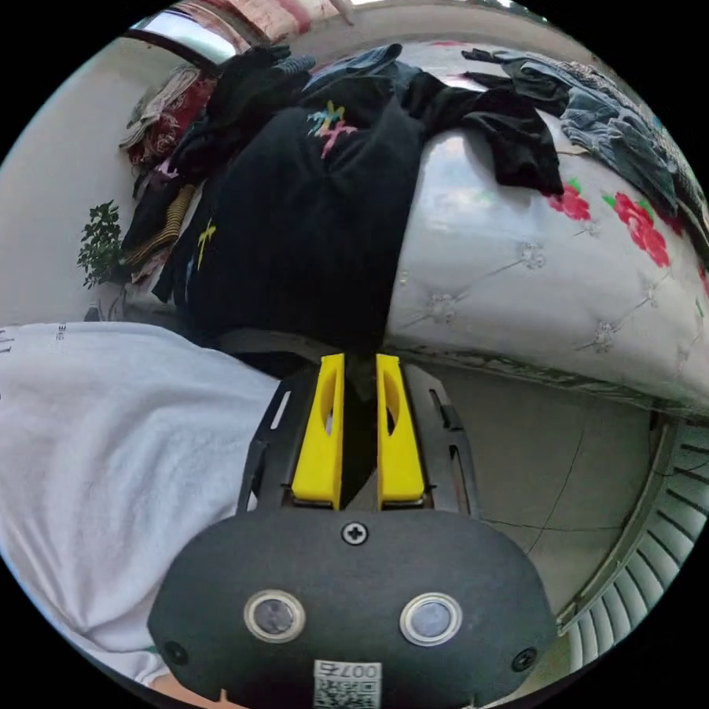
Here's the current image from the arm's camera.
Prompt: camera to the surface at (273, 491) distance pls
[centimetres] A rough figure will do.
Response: 6 centimetres

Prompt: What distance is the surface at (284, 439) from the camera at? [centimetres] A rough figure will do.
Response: 7 centimetres

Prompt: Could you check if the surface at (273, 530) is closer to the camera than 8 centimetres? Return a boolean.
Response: true

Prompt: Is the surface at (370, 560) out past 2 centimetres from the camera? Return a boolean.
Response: true

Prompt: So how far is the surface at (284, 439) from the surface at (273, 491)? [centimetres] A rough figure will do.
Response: 2 centimetres

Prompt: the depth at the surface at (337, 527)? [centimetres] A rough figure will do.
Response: 4 centimetres

